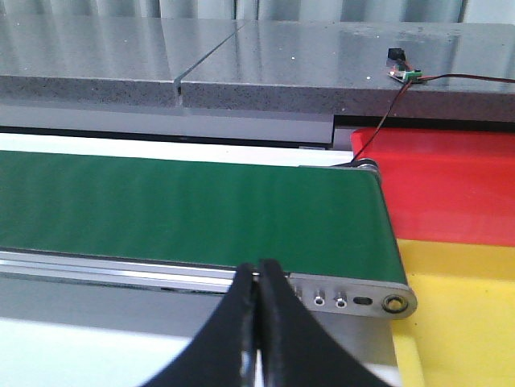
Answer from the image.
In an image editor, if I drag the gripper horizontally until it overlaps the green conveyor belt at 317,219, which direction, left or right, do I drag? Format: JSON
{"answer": "right"}
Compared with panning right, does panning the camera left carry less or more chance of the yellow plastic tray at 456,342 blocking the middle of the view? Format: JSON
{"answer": "less"}
